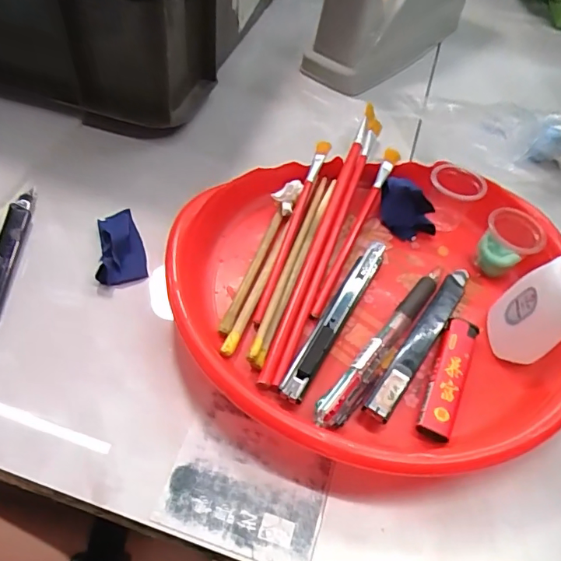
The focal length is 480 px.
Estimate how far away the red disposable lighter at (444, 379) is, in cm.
27.9
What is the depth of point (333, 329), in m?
0.296
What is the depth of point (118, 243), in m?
0.322
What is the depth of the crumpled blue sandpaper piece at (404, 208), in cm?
34.4
